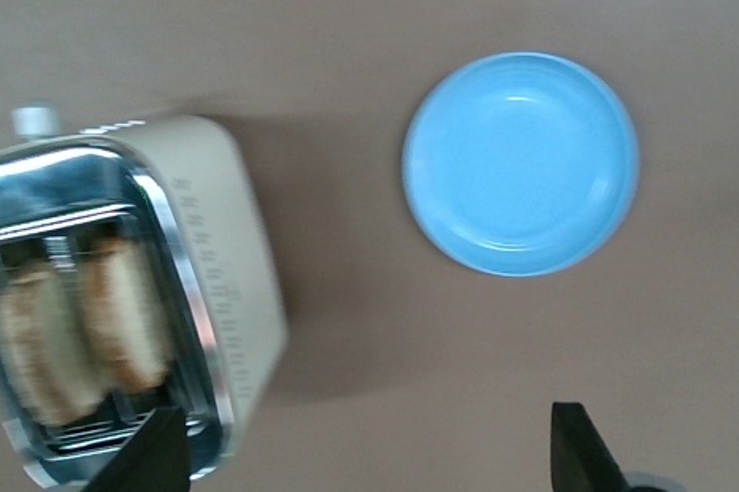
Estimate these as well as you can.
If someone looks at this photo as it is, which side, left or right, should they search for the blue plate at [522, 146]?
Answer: Right
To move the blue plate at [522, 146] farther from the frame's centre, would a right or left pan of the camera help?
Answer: Left
